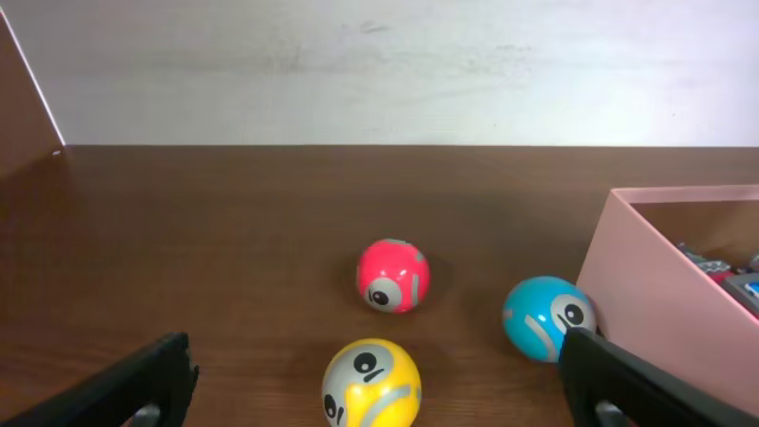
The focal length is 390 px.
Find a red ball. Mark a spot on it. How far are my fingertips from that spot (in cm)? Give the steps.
Where the fingertips would meet: pixel (377, 350), depth ≈ 9.5 cm
Red ball: pixel (394, 268), depth ≈ 29.1 cm
Forward = object depth − fingertip depth = 29.1 − 9.5 = 19.6 cm
Right of the fingertips ≈ 1.1 cm
Down from the fingertips ≈ 0.7 cm
Distance = √(forward² + right² + down²) = √(19.6² + 1.1² + 0.7²) = 19.6 cm
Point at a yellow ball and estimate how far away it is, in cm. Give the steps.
Position in the image: (372, 381)
Opposite edges: (323, 382), (420, 382)
Size in pixels = 420 − 323 = 97 px
True size ≈ 5.4 cm
Distance from the camera = focal length × true size ÷ size in pixels = 390 × 5.4 ÷ 97 = 21.7 cm
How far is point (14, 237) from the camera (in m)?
0.42
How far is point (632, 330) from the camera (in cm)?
25.8
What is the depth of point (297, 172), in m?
0.54
